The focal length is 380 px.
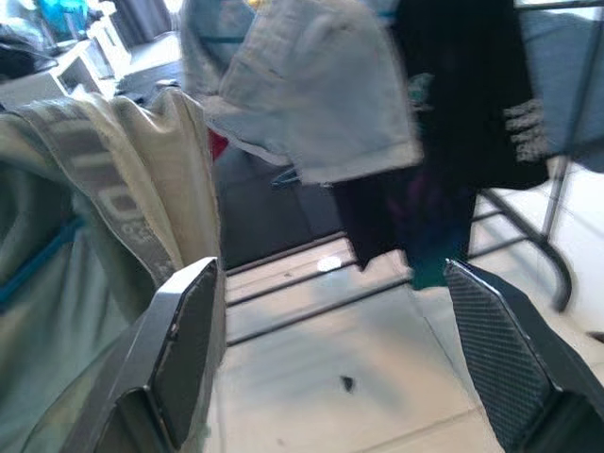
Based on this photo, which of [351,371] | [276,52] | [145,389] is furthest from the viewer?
[351,371]

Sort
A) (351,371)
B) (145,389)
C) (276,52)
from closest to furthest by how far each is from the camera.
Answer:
(145,389) → (276,52) → (351,371)

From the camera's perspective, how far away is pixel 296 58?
0.406 metres

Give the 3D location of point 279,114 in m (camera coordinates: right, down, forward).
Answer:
(-0.026, -0.132, 0.477)

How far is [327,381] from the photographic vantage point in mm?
869

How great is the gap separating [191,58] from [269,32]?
120 millimetres

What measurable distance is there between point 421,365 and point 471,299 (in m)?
0.850

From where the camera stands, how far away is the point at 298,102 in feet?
1.487

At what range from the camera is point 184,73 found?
477 mm

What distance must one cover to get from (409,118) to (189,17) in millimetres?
278

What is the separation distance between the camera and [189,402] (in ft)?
0.265

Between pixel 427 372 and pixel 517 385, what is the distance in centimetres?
85.7

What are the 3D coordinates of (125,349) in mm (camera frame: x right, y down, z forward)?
(-33, 24, 72)

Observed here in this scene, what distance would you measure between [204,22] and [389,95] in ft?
0.768

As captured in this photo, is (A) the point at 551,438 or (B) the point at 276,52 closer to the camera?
(A) the point at 551,438

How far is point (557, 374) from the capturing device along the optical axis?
0.222 feet

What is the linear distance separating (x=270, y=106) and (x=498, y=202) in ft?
2.532

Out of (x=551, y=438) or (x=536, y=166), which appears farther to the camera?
(x=536, y=166)

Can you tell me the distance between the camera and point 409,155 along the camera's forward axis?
45.2 centimetres

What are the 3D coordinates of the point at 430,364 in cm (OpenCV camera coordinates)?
(28.9, 32.0, 85.4)

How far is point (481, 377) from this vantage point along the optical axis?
0.092 metres

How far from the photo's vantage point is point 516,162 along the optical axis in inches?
18.85

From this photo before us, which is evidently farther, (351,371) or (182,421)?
(351,371)
